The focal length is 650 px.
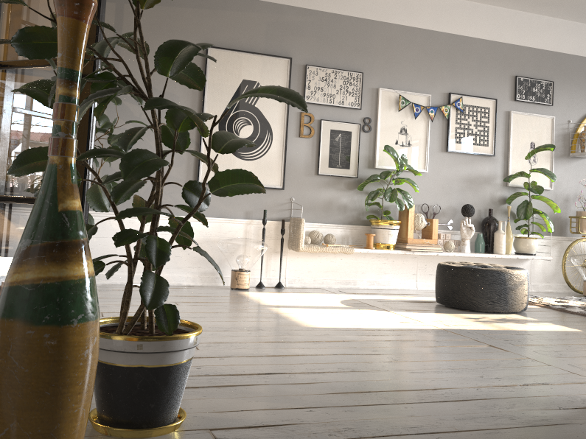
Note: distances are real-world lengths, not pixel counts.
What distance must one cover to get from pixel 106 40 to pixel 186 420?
1.21 m

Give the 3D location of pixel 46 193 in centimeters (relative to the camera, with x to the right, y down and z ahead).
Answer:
(-51, -5, 135)

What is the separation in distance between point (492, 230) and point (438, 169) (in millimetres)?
816

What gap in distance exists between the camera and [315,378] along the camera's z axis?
2.73 metres

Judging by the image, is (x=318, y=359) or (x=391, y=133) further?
(x=391, y=133)

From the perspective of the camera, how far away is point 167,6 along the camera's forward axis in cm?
561

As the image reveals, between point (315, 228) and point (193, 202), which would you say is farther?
point (315, 228)

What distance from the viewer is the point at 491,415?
92.1 inches

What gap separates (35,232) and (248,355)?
6.15 ft

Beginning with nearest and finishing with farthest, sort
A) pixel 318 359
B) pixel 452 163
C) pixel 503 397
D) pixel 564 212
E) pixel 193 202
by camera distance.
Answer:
pixel 193 202 < pixel 503 397 < pixel 318 359 < pixel 452 163 < pixel 564 212

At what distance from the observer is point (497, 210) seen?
682 centimetres

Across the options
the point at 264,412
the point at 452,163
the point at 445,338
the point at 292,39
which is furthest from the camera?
the point at 452,163

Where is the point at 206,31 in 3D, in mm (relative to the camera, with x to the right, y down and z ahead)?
(-780, -1685, 5730)

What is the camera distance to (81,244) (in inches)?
53.9

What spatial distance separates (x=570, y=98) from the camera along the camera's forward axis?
7115mm

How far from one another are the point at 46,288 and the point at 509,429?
1606 mm

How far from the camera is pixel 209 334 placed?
3541mm

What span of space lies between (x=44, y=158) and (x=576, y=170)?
21.0ft

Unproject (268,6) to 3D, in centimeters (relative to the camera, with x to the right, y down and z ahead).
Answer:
(-23, -197, 592)

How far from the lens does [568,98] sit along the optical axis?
280 inches

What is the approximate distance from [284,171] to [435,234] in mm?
1593

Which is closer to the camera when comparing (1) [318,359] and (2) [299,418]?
(2) [299,418]

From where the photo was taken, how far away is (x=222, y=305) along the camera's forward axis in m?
4.65
